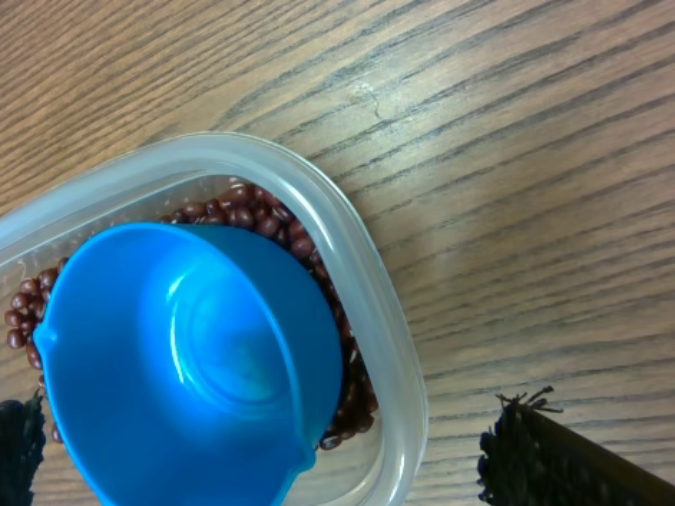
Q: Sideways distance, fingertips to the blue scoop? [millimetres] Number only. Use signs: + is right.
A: -31
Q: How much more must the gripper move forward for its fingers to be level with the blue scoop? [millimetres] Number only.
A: 70
